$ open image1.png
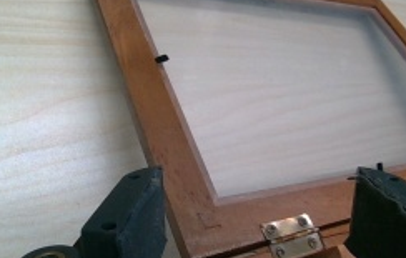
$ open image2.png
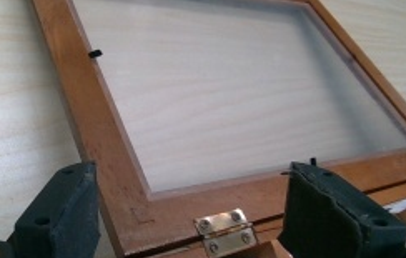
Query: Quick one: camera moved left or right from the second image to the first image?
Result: left
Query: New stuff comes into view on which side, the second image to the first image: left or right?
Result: left
